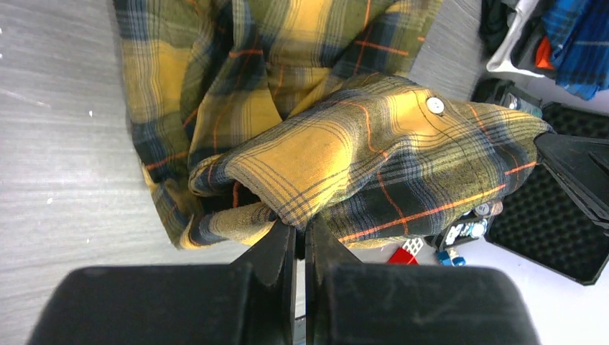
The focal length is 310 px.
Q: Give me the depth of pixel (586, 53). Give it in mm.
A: 421mm
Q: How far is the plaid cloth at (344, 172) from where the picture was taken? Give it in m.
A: 0.137m
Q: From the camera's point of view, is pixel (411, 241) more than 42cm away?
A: yes
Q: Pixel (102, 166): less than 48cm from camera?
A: yes
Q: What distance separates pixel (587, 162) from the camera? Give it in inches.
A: 9.5in
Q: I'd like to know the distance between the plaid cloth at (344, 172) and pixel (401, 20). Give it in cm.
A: 21.6cm
